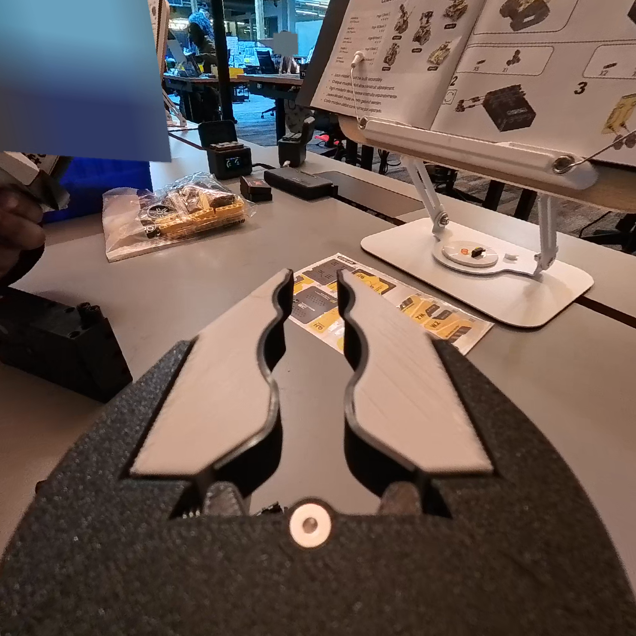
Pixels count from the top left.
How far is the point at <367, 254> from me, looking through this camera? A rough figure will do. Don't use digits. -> Forty-two centimetres.
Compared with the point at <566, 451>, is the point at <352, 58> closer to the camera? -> No.
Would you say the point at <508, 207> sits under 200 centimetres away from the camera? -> No.
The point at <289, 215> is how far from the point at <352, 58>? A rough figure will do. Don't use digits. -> Twenty-one centimetres.
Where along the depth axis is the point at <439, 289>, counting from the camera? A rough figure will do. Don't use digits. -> Thirty-six centimetres.
